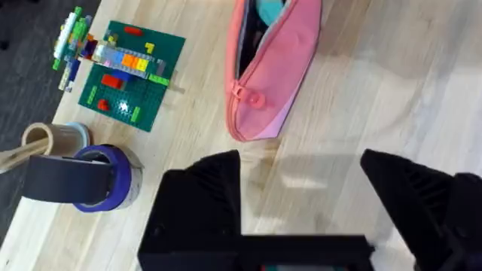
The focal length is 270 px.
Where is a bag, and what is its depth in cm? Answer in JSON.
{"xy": [269, 52], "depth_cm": 30.3}
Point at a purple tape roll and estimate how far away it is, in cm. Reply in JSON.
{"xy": [106, 150], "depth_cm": 39.1}
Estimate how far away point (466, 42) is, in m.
0.322
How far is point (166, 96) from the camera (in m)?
0.434
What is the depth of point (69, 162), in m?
0.322
